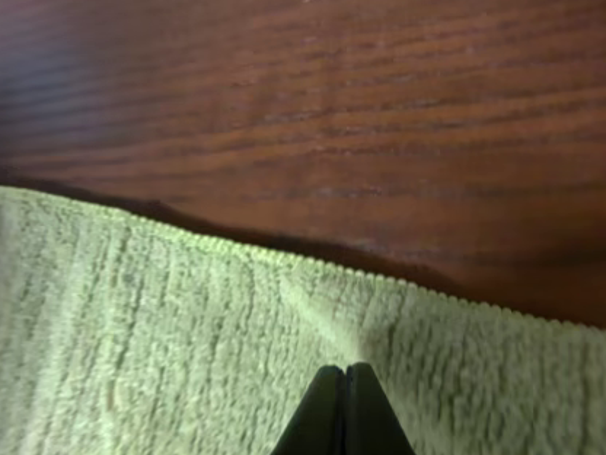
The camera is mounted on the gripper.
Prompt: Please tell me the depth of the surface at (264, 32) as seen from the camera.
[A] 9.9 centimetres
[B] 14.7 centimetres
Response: B

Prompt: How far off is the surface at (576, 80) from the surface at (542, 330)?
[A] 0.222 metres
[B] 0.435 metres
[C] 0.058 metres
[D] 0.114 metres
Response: C

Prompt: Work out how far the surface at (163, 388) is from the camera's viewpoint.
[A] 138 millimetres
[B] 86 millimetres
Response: A

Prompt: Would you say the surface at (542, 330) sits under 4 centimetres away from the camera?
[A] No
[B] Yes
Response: A

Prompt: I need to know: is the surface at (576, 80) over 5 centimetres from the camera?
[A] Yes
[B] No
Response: A

